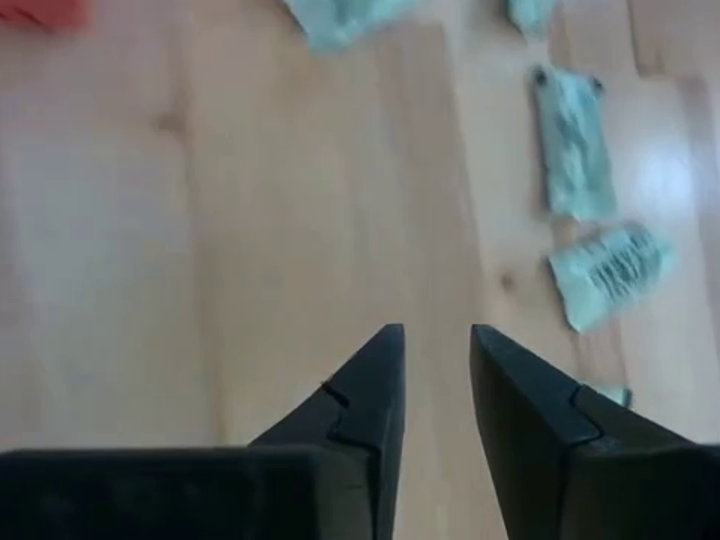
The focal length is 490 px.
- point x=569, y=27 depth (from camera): 18.3cm
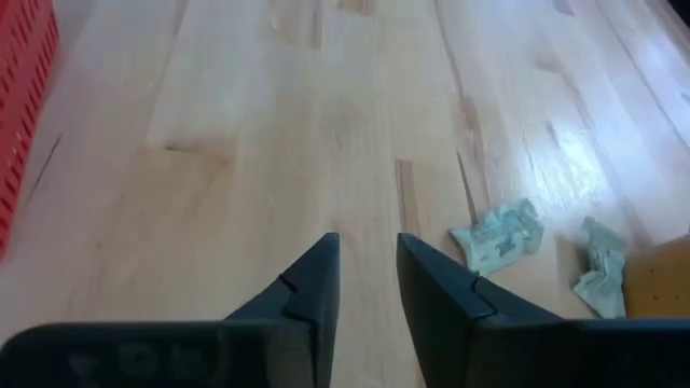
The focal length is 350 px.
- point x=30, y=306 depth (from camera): 12.6cm
